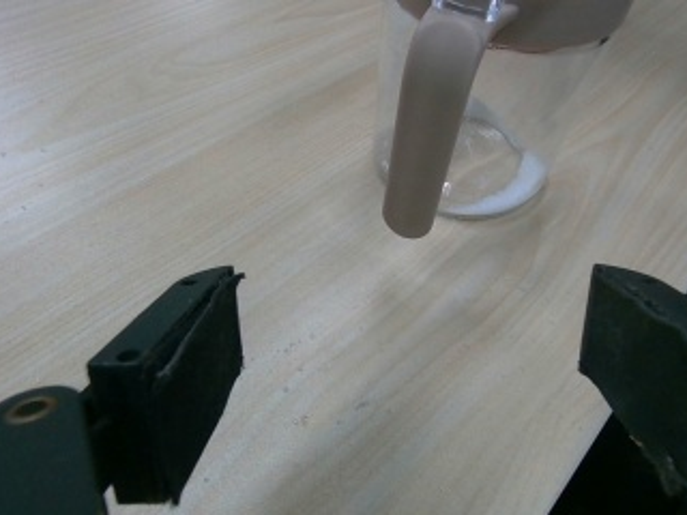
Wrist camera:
What's the 3D distance the spot at pixel (363, 177) to the spot at pixel (129, 33)?
[A] 31 cm
[B] 56 cm
[C] 17 cm
C
Distance of the spot at pixel (129, 33) from the lens?
[A] 19 cm
[B] 27 cm
B
hey which is further back, the spot at pixel (363, 177) or the spot at pixel (561, 99)
[A] the spot at pixel (561, 99)
[B] the spot at pixel (363, 177)
B
Depth of the spot at pixel (273, 112) minus depth of the spot at pixel (505, 265)?
[A] 25 cm
[B] 5 cm
[C] 12 cm
B
Depth estimate for the spot at pixel (329, 183), please.
[A] 11 cm
[B] 6 cm
[C] 20 cm
[D] 38 cm
C
For this image, determine the depth of the spot at pixel (125, 269).
[A] 10 cm
[B] 18 cm
B
